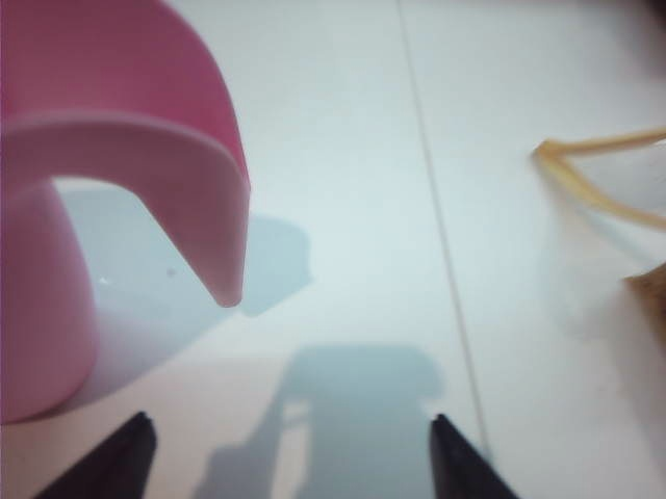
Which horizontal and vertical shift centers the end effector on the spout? left: 0.032 m; up: 0.031 m
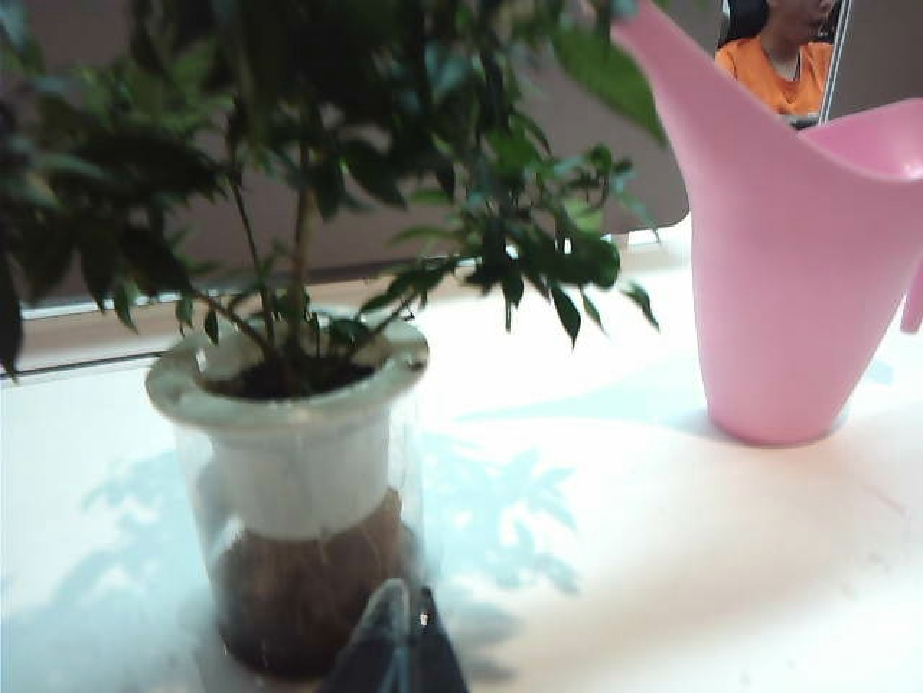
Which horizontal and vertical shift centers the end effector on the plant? left: 0.014 m; up: 0.054 m
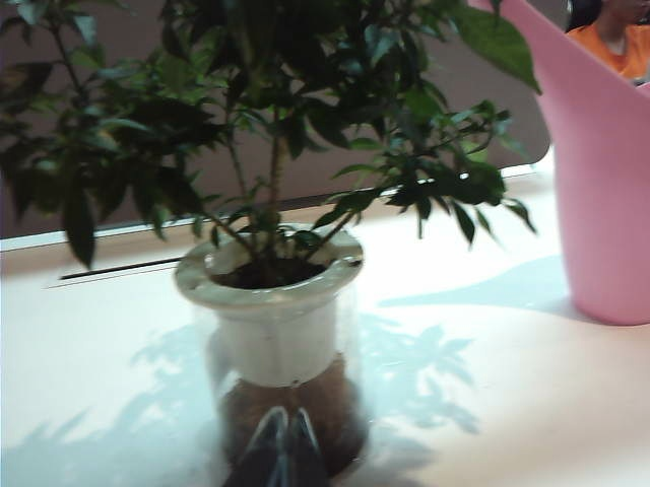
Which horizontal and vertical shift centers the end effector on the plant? right: 0.001 m; up: 0.054 m
